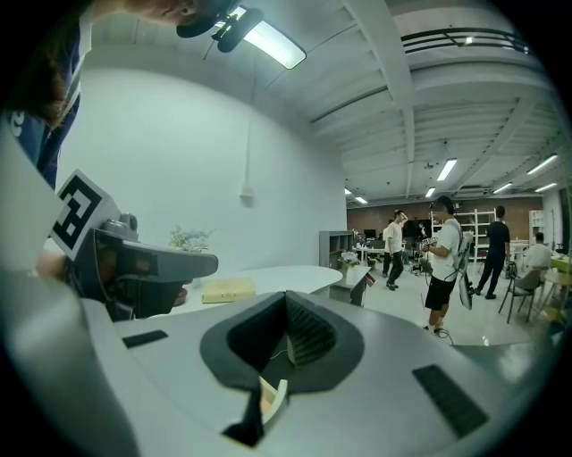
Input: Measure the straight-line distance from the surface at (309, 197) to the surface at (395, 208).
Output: about 479.6 cm
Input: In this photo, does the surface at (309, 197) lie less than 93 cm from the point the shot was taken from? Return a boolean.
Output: false
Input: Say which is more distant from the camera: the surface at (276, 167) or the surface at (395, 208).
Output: the surface at (395, 208)
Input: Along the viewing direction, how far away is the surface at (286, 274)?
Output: about 86.9 cm
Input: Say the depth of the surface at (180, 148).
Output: about 62.9 cm
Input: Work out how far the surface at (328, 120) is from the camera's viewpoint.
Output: about 146.2 cm
